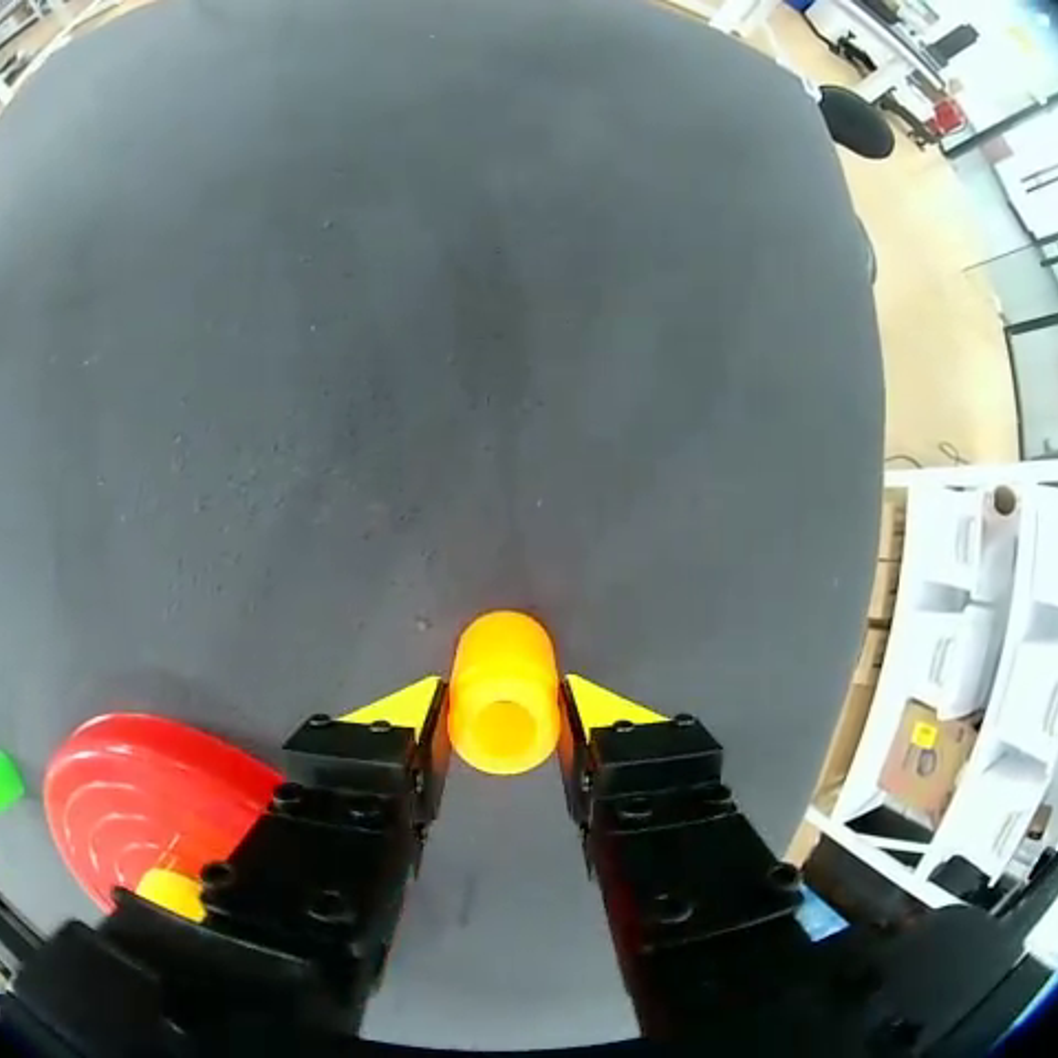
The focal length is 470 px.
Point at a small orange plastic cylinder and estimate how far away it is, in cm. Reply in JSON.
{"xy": [505, 721], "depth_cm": 8.8}
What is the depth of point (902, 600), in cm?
93.4
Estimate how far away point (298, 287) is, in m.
0.132
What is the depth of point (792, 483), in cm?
16.5
